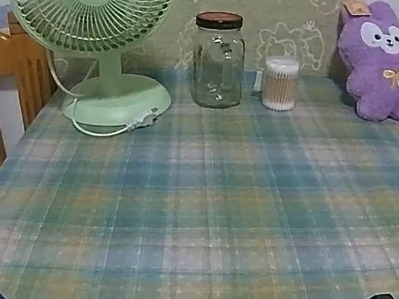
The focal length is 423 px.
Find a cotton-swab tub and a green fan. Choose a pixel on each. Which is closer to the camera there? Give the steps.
Cotton-swab tub: at (280, 83), depth ~ 63.0 cm
Green fan: at (102, 13), depth ~ 47.9 cm
Compare the depths: 47.9 < 63.0
Closer to the camera: green fan
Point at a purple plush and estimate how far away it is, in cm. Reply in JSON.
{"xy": [382, 65], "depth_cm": 61.2}
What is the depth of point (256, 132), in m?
0.587
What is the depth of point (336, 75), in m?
0.759
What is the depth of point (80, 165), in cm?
51.2
